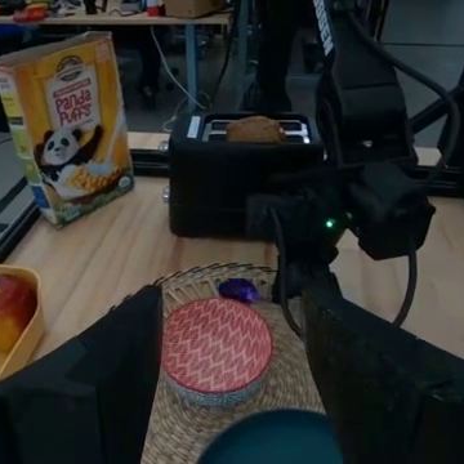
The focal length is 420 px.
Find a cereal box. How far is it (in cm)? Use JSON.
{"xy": [59, 85], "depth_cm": 58.6}
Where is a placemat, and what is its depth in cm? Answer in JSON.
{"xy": [186, 424], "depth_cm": 42.1}
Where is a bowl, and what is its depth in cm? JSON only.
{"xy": [217, 348], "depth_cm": 41.9}
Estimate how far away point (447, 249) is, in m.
0.62
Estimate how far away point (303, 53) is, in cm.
289.1
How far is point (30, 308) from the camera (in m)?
0.48
